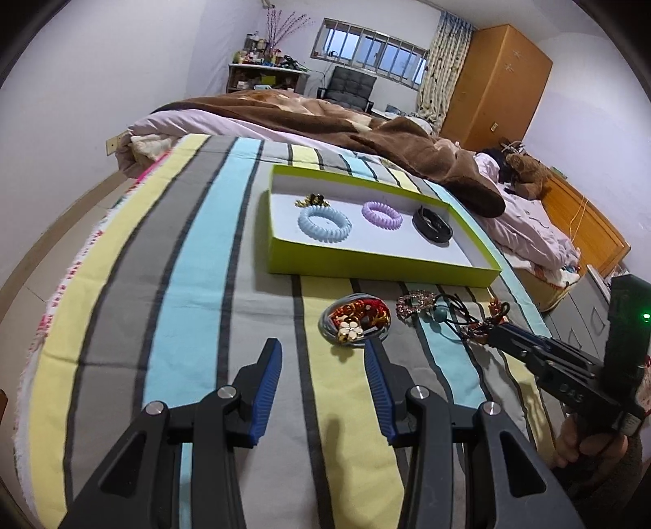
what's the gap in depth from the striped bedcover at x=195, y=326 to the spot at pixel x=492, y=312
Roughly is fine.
roughly 97 mm
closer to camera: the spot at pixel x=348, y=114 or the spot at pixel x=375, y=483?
the spot at pixel x=375, y=483
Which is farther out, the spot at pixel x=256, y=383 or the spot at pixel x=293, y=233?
the spot at pixel x=293, y=233
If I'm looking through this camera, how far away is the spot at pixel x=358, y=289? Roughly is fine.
roughly 213 mm
